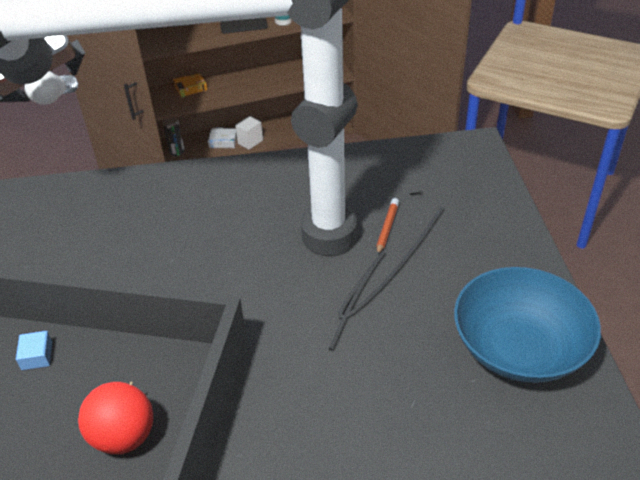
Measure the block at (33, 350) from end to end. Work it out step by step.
Actual size: about 4.0 cm
Opposite edges: (31, 333), (36, 367)
Size in the image = sqrt((36 - 31)^2 + (367 - 333)^2) = 34 px
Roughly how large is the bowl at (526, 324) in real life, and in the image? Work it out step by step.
Actual size: about 15.2 cm
Opposite edges: (456, 324), (599, 324)
Size in the image = 599 - 456 = 143 px
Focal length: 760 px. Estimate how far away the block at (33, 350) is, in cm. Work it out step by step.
Depth = focal length * actual size / size in the image = 760 * 4.0 / 34 = 89.4 cm
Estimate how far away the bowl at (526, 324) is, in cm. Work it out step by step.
Depth = focal length * actual size / size in the image = 760 * 15.2 / 143 = 80.8 cm
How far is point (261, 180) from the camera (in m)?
1.083
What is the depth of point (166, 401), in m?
0.815
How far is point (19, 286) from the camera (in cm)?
86.1
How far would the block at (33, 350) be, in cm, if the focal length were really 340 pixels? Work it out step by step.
Depth = focal length * actual size / size in the image = 340 * 4.0 / 34 = 40.0 cm
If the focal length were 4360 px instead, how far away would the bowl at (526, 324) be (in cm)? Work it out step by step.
Depth = focal length * actual size / size in the image = 4360 * 15.2 / 143 = 463.4 cm
